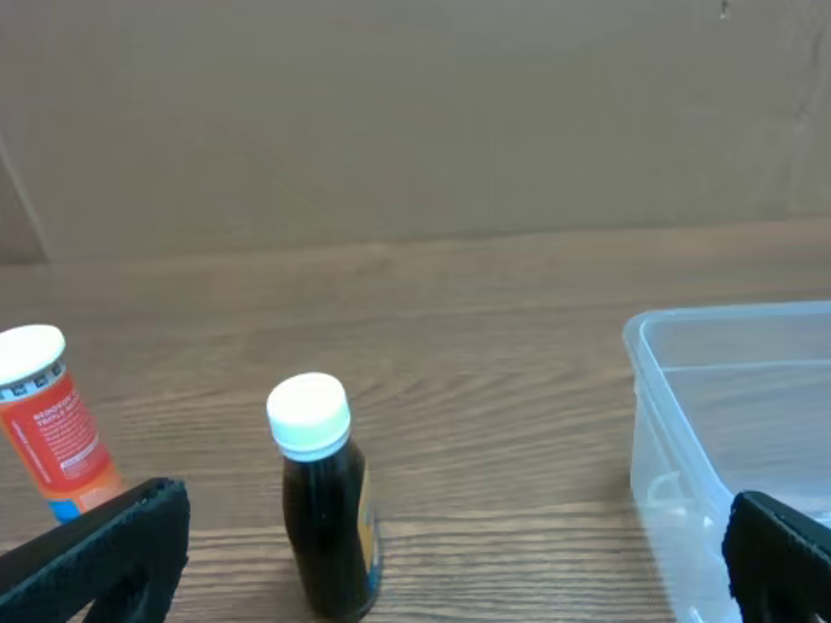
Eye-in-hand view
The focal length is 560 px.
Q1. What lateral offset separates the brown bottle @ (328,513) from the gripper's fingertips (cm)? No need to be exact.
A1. Left: 5 cm

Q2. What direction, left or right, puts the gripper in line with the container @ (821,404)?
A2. Right

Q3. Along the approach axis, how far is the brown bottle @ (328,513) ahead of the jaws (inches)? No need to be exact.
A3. 3 in

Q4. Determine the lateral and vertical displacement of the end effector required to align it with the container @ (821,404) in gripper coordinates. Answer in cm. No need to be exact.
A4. Right: 19 cm, then down: 10 cm

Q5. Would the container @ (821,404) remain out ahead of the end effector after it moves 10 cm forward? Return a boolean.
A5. True

